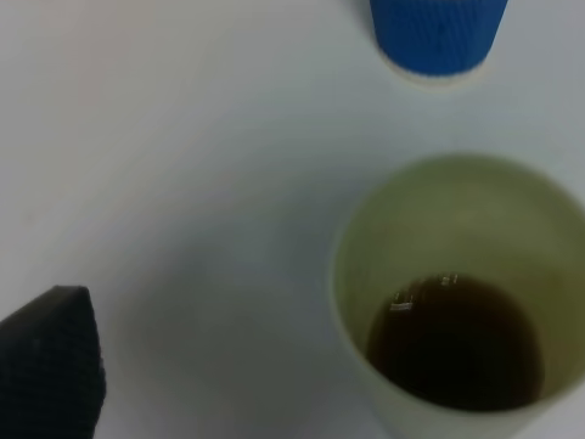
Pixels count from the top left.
sideways move to the little dark brown beverage: right: 0.024 meters
lateral correction for the cup seen at 488,219: right
forward gap from the gripper tips along the approach axis to the little dark brown beverage: 0.124 meters
